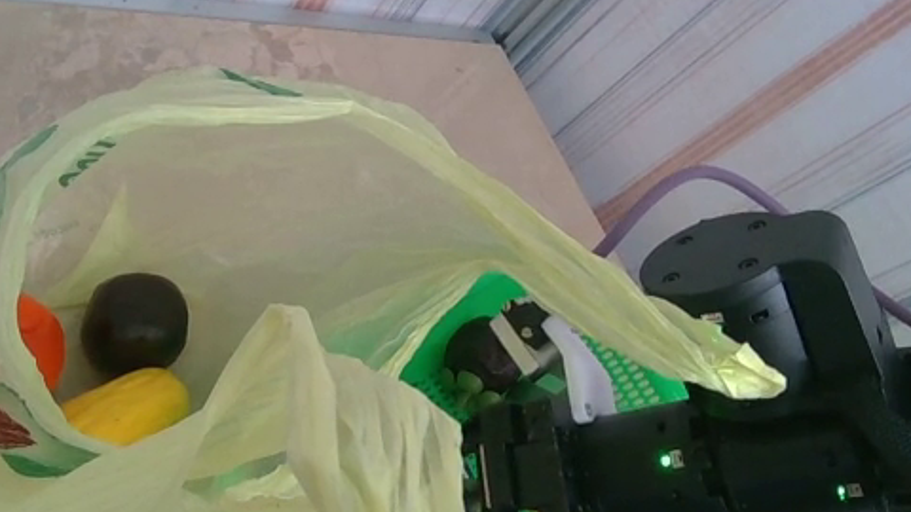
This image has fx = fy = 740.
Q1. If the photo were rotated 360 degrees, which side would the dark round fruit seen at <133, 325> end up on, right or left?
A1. Left

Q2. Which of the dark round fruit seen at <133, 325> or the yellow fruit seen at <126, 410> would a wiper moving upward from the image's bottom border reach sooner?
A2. The yellow fruit

